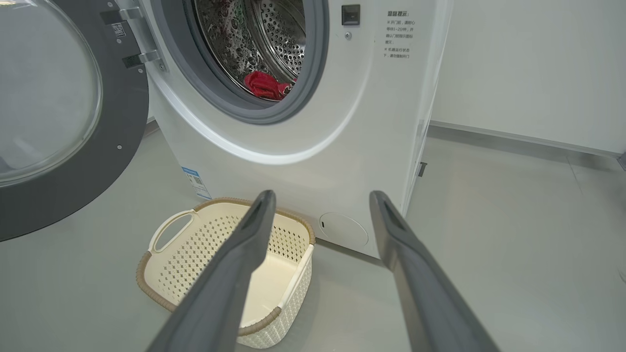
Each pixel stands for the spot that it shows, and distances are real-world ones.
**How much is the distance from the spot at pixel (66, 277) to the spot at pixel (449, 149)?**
about 1153 millimetres

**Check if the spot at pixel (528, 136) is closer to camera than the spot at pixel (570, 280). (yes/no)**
no

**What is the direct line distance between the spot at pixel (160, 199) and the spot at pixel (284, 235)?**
about 492 millimetres

